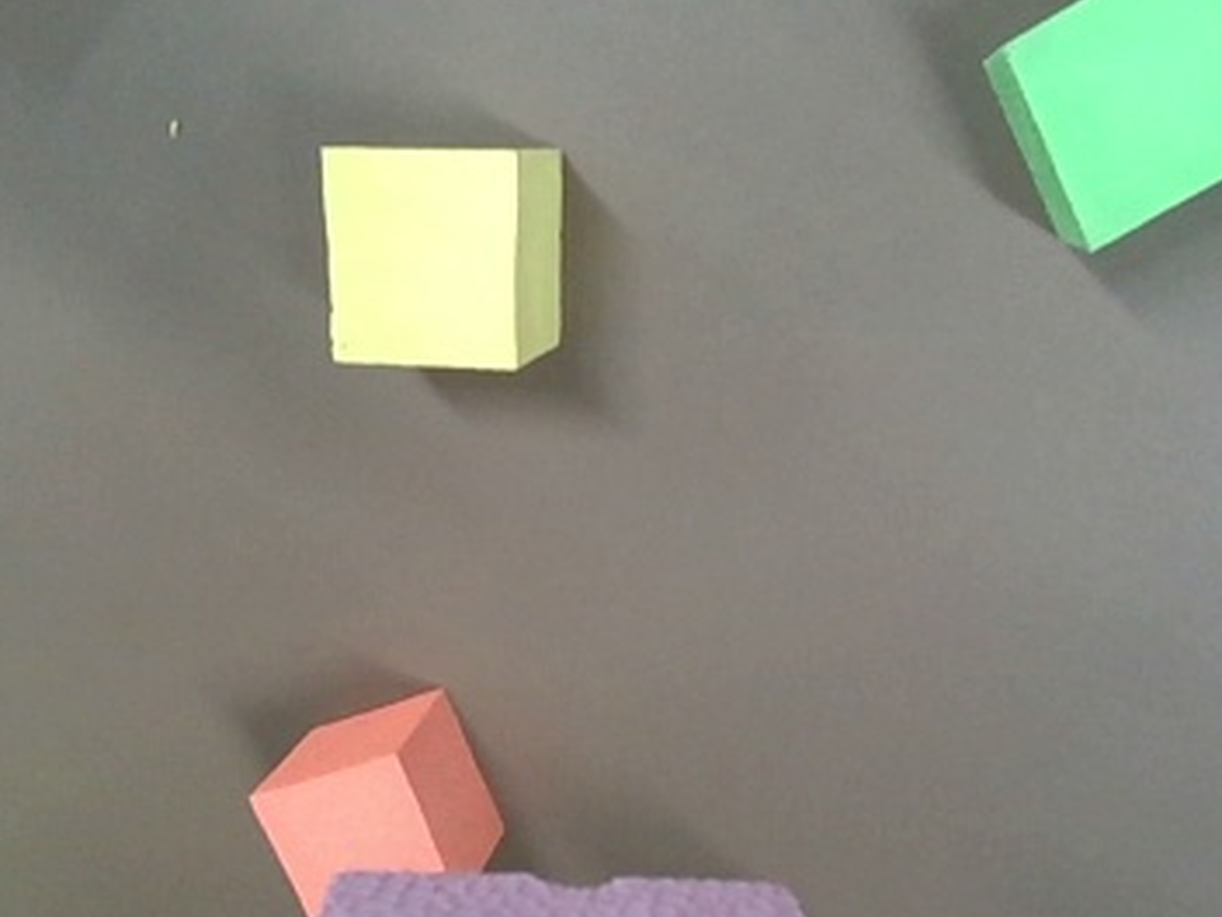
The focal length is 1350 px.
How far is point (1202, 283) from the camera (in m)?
0.424
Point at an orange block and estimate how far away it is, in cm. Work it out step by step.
Pixel: (383, 793)
Opposite edges: (270, 840), (478, 773)
Apparent size = √((478 − 270)² + (840 − 773)²) = 219 px
Real size ≈ 7.9 cm
Distance = focal length × real size ÷ apparent size = 1350 × 7.9 ÷ 219 = 48.7 cm
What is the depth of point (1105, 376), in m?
0.438
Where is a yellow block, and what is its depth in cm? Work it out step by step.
Pixel: (439, 234)
Opposite edges: (331, 260), (557, 260)
Apparent size = 557 − 331 = 226 px
Real size ≈ 7.1 cm
Distance = focal length × real size ÷ apparent size = 1350 × 7.1 ÷ 226 = 42.4 cm
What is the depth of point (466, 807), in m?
0.498
